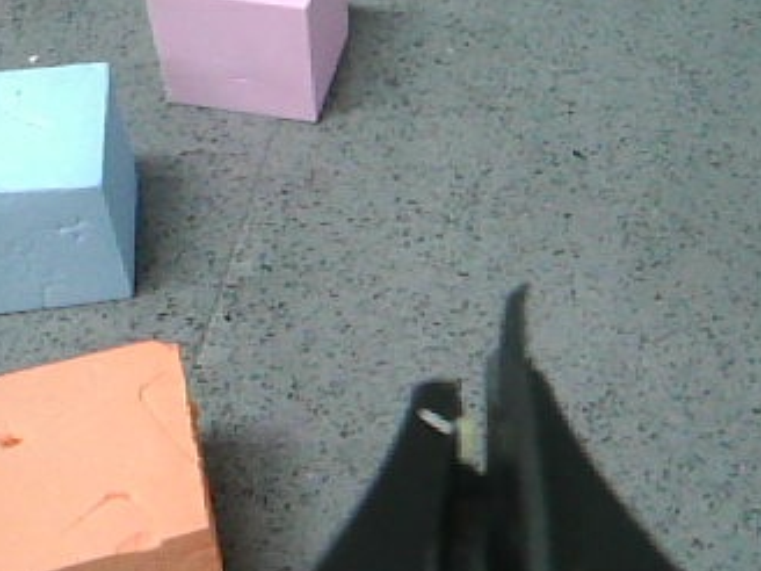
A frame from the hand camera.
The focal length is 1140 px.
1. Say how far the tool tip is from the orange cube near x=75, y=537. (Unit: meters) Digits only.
0.196
